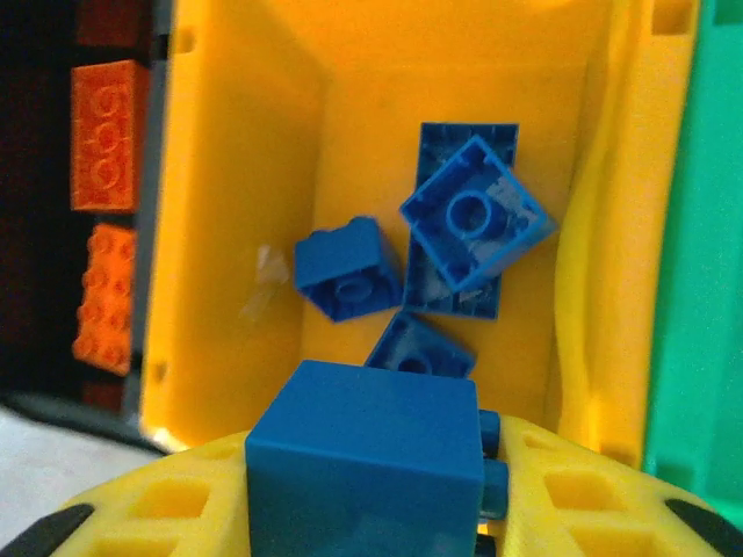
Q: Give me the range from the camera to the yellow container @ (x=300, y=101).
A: 16.3 centimetres
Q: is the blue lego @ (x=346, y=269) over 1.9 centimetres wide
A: yes
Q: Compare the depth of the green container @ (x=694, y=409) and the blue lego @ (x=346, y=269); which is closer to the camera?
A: the green container
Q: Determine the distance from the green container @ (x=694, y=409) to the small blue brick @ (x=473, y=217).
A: 7.2 centimetres
